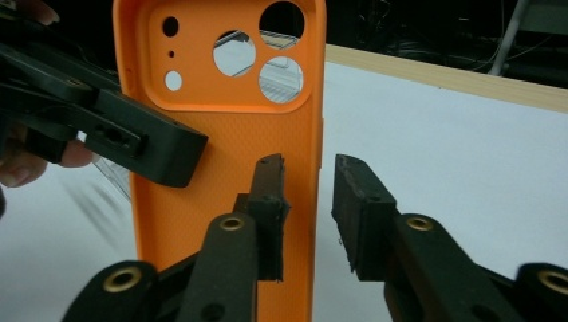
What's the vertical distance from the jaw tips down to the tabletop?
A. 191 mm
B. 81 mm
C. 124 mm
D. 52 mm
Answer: C. 124 mm
